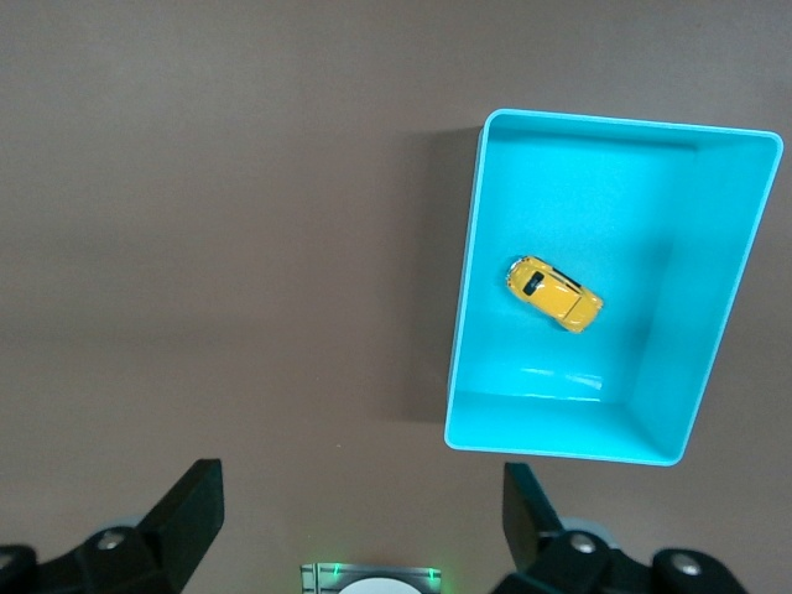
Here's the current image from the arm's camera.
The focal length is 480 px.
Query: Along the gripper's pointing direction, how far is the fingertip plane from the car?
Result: 32.7 cm
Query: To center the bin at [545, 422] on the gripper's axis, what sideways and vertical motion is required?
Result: right by 17.0 cm, down by 11.2 cm
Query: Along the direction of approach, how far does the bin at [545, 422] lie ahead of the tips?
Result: 33.4 cm
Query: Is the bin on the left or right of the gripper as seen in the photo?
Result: right
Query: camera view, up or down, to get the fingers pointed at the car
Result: up
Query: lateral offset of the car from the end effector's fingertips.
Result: right by 17.3 cm
